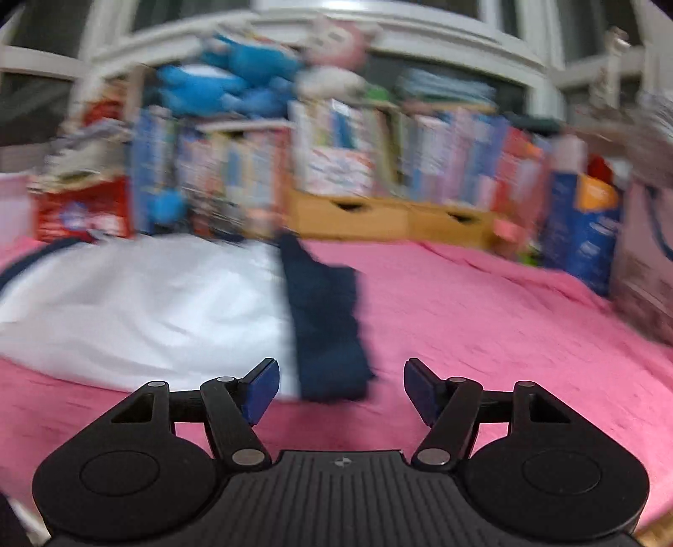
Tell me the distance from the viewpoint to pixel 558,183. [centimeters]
approximately 40.5 cm
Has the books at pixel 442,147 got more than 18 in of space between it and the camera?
yes
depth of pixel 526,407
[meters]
approximately 0.067 m
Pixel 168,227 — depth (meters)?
approximately 0.599 m
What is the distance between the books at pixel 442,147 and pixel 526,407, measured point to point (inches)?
approximately 24.7 in
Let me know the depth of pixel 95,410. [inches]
approximately 5.2 in
